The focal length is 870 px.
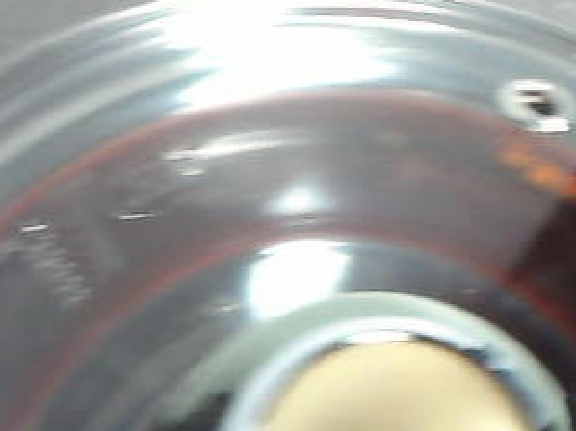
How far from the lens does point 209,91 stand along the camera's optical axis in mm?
209

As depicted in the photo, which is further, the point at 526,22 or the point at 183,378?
the point at 183,378

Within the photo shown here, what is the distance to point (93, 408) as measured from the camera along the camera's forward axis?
23.3 centimetres

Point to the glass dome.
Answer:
(164,204)

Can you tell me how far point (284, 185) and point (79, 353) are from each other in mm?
67

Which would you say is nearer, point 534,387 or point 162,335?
point 534,387

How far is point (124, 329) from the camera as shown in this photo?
0.773 ft

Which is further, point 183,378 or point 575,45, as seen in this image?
point 183,378

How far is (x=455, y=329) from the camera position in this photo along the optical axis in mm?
121

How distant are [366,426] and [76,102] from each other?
118mm

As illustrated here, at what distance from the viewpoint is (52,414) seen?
228mm

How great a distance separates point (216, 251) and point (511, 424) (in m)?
0.133

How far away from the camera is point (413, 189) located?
0.221m

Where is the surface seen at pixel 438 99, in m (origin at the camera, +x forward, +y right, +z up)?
(0.206, 0.036, 0.028)

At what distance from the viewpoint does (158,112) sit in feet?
0.685

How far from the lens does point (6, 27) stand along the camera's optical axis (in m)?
0.374

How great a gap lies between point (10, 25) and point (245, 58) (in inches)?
7.78

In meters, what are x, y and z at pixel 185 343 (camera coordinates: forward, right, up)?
(0.240, -0.027, -0.035)
